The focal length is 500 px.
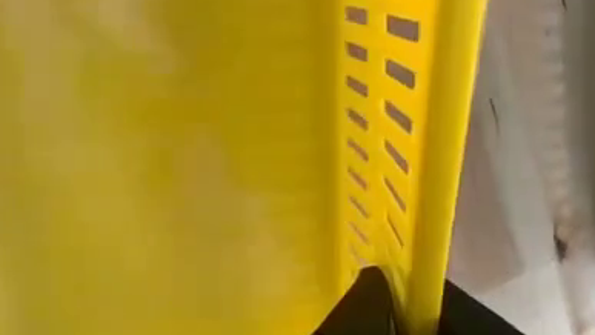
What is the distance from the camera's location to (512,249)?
0.156 metres

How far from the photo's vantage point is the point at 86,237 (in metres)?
0.148

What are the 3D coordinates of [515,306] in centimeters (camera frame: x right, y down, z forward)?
(7.8, 4.9, 16.6)

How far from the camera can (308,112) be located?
0.453ft

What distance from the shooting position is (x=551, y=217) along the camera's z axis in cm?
15.4

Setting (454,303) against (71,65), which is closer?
(454,303)

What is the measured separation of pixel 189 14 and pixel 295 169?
48 millimetres

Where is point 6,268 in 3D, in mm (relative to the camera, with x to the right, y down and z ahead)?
(-82, 29, 149)

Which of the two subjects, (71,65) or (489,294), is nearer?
(71,65)

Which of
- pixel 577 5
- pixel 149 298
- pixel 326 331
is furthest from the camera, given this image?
pixel 149 298

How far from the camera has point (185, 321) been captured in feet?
0.516

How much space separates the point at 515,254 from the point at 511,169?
3.2 cm

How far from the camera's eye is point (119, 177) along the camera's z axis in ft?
0.467

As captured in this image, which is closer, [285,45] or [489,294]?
[285,45]

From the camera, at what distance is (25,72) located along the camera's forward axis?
13.2 centimetres

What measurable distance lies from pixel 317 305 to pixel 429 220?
9.6cm

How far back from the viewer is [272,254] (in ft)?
0.495

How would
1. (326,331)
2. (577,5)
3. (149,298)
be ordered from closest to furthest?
(326,331) < (577,5) < (149,298)

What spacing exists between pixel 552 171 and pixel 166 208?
0.384ft

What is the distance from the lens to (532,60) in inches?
5.30

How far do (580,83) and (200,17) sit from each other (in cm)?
10.7

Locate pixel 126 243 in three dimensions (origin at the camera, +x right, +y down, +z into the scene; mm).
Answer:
(-49, 22, 149)

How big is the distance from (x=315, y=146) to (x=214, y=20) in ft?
0.136
